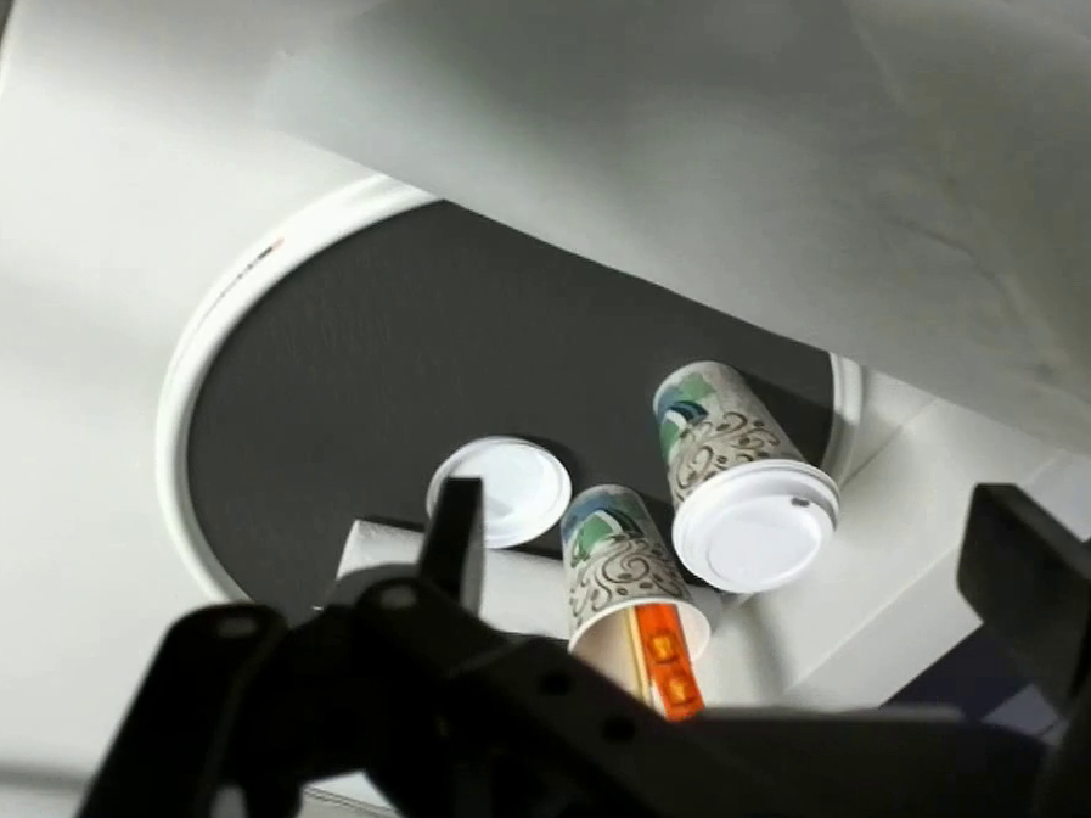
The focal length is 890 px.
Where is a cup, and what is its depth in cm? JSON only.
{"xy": [755, 497], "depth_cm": 45.2}
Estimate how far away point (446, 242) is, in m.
0.470
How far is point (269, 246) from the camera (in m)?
0.460
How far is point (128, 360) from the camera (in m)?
0.506
